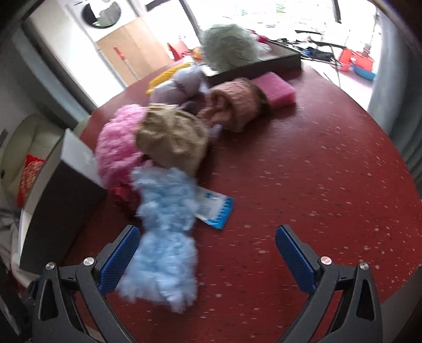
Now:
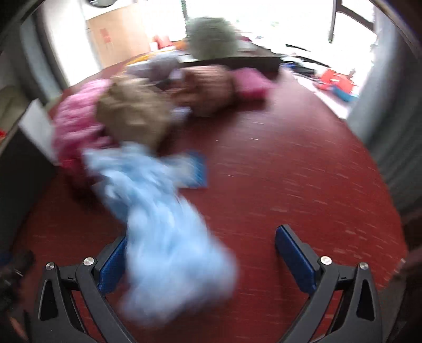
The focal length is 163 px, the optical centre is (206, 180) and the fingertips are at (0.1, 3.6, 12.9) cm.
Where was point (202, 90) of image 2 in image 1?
[232, 109]
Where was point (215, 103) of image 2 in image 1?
[246, 118]
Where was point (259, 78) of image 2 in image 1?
[283, 83]
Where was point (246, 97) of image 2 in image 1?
[273, 106]
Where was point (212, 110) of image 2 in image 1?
[244, 125]
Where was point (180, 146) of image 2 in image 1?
[216, 164]
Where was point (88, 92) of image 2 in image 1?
[123, 121]
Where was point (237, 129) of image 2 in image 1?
[267, 140]
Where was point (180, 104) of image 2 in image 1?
[213, 124]
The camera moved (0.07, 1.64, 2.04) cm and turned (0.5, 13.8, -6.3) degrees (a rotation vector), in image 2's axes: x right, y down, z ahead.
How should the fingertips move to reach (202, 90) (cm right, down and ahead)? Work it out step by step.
In image 1: (232, 109)
Lens distortion: too large to triangulate
Estimated depth ≈ 14.9 cm
Right of the camera ≈ -0.5 cm
Down from the camera ≈ -9.2 cm
From the fingertips = (right, down, depth) − fingertips = (-0.5, -9.2, 14.9) − (0.1, 3.6, 12.9) = (-0.6, -12.8, 2.0) cm
Would the fingertips close on that exact spot? no
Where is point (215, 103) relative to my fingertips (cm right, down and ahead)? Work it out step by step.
In image 1: (246, 118)
Lens distortion: too large to triangulate
Estimated depth ≈ 16.7 cm
Right of the camera ≈ 1.0 cm
Down from the camera ≈ -8.5 cm
From the fingertips = (right, down, depth) − fingertips = (1.0, -8.5, 16.7) − (0.1, 3.6, 12.9) = (0.9, -12.1, 3.8) cm
Would the fingertips close on that exact spot? no
